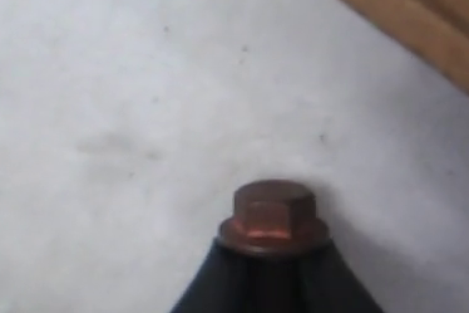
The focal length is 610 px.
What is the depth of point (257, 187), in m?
0.119
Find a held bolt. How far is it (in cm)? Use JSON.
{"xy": [272, 216], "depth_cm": 11.2}
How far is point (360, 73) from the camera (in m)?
0.121
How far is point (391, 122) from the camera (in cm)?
12.2
